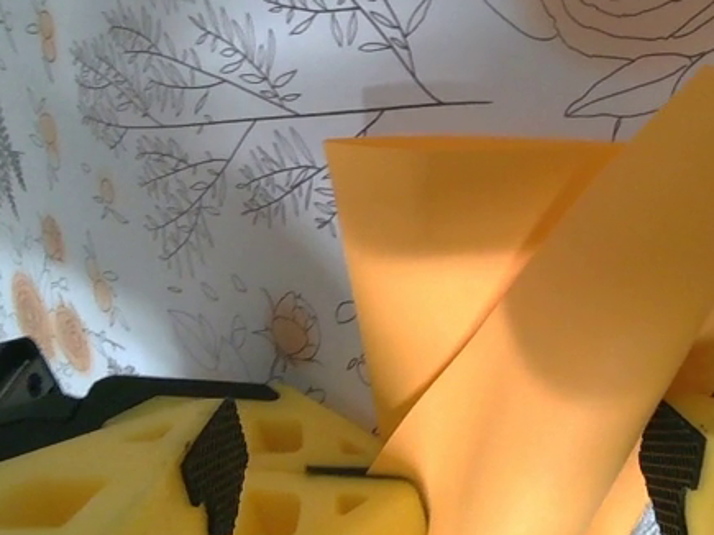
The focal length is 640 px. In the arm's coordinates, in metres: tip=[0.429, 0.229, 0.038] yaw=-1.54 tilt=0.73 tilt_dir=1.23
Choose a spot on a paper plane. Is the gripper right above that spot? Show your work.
Paper plane: at (563, 314)
Going straight down, the gripper lands at: (490, 393)
Gap right in the picture ≈ 0.014 m
Gap up in the picture ≈ 0.018 m
Picture right, in the arm's axes = (cos(yaw), sin(yaw)) = (cos(-1.54), sin(-1.54)) = (0.031, -1.000)
Picture up, in the arm's axes = (-sin(yaw), cos(yaw)) = (1.000, 0.031)
Move = gap right × picture right + gap up × picture up = 0.014 × (0.031, -1.000) + 0.018 × (1.000, 0.031) = (0.018, -0.013) m
Target = tip + move = (0.429, 0.229) + (0.018, -0.013) = (0.447, 0.216) m
Length of the move = √(0.018² + (-0.013)²) = 0.022 m
Lined up (within 0.02 m)? 0.022 ≥ 0.02, so no
